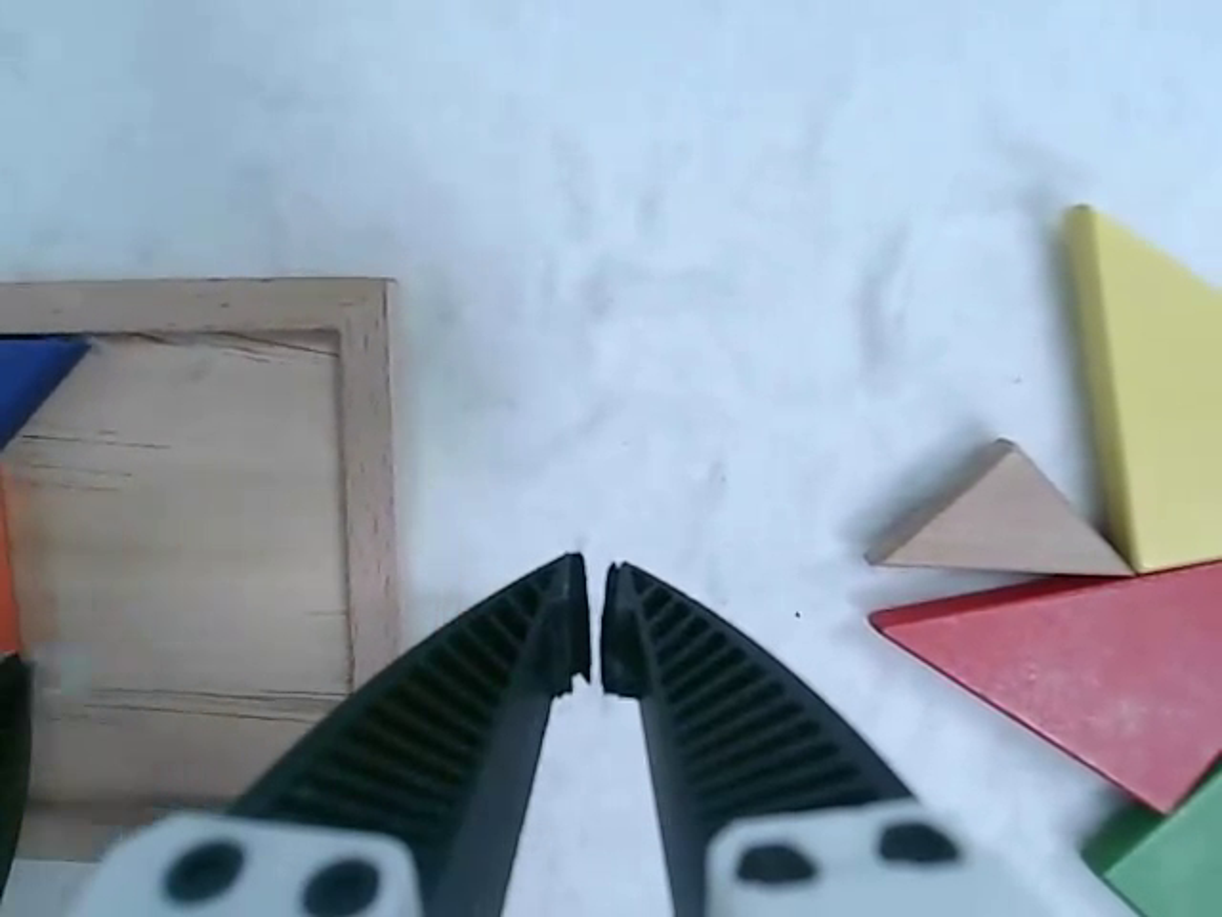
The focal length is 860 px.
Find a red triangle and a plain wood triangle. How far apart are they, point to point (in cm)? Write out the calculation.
Red triangle: at (1104, 667), depth ~ 16.0 cm
Plain wood triangle: at (1003, 520), depth ~ 15.6 cm
Offset in the image plane ~ 3.4 cm
Depth offset = 16.0 - 15.6 = 0.4 cm
Straight-line distance = sqrt(offset in the image plane**2 + depth offset**2) = sqrt(3.4**2 + 0.4**2) = 3.4 cm
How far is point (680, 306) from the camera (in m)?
0.163
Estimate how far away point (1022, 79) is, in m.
0.153
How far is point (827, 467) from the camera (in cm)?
16.6
